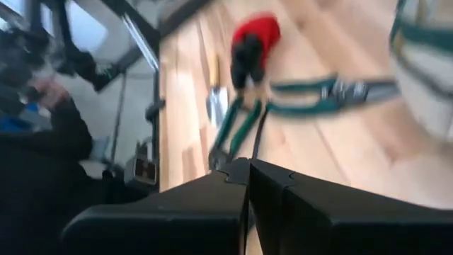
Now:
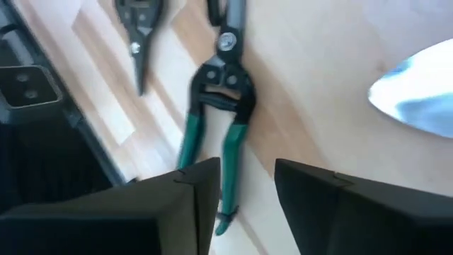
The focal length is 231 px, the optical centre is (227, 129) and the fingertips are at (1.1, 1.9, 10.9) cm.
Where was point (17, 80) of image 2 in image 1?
[142, 165]
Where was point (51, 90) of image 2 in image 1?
[153, 176]
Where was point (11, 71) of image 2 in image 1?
[142, 160]
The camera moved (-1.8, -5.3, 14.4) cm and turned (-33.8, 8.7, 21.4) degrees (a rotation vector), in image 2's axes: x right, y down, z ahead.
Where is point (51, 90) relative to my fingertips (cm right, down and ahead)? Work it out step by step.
Match in image 1: (153, 176)
Lens distortion: small
Without the rotation = (153, 176) rotated by (33.8, -8.7, -21.4) degrees = (108, 71)
Parallax in x = 108 - 51 = 57 px
Pixels from centre = 108 - 227 = -119 px
Depth = (focal length × move right - pixels from centre × move ahead) / parallax = (231 × (-1.8) - (-119) × 14.4) / 57 = (-415.8 - (-1713.6)) / 57 = 1297.8 / 57 = 22.8 cm
Right of the camera ≈ -17.6 cm
Down from the camera ≈ -3.8 cm
From the fingertips = (right, down, depth) - fingertips = (-17.6, -3.8, 22.8) - (1.1, 1.9, 10.9) = (-18.7, -5.7, 11.9) cm
Between the fingers? no
